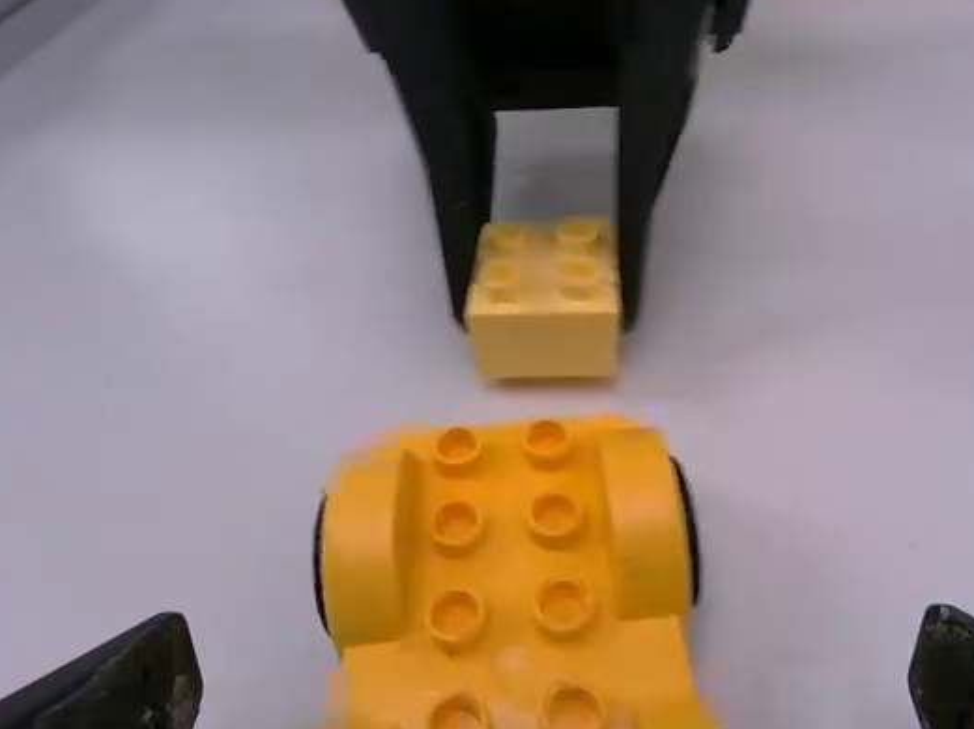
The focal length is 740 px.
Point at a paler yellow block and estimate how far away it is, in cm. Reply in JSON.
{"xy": [543, 300], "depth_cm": 15.7}
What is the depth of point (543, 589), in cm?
11.1
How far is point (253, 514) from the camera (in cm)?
15.3
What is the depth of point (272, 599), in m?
0.139
